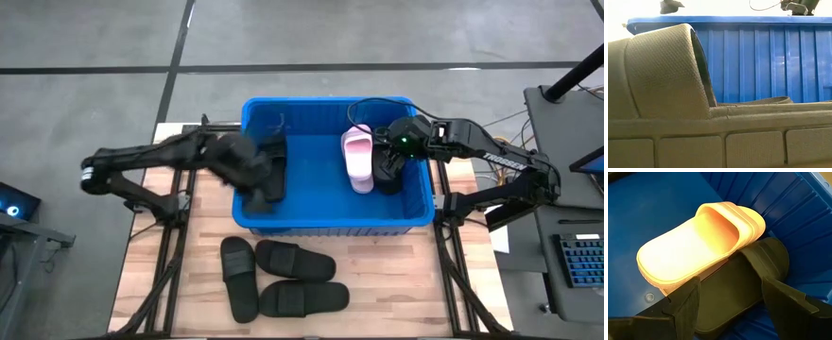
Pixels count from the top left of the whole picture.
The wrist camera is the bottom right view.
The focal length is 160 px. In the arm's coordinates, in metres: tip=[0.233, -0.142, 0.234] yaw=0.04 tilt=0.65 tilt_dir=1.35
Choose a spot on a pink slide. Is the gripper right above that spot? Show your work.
Pink slide: at (697, 247)
Where the gripper would land: (710, 292)
Offset right in the picture ≈ -0.024 m
Offset up in the picture ≈ 0.067 m
Picture right, in the arm's axes = (cos(yaw), sin(yaw)) = (cos(0.04), sin(0.04)) = (0.999, 0.040)
Picture up, in the arm's axes = (-sin(yaw), cos(yaw)) = (-0.040, 0.999)
Move = offset right · picture right + offset up · picture up = -0.024 · (0.999, 0.040) + 0.067 · (-0.040, 0.999) = (-0.027, 0.066) m
Target = tip + move = (0.233, -0.142) + (-0.027, 0.066) = (0.206, -0.076) m
Length of the move = √((-0.027)² + 0.066²) = 0.071 m
Lined up (within 0.02 m)? 0.071 ≥ 0.02, so no
